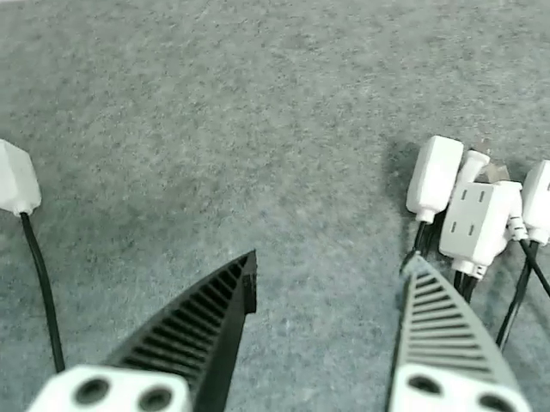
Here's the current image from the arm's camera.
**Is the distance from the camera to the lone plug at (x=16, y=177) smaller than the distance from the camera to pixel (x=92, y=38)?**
Yes.

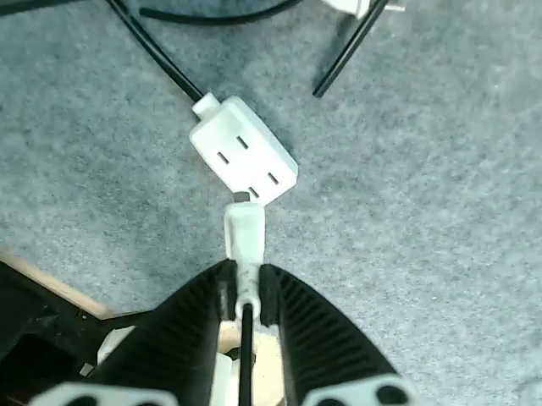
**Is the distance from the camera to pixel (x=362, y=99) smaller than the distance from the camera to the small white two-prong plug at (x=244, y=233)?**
No.

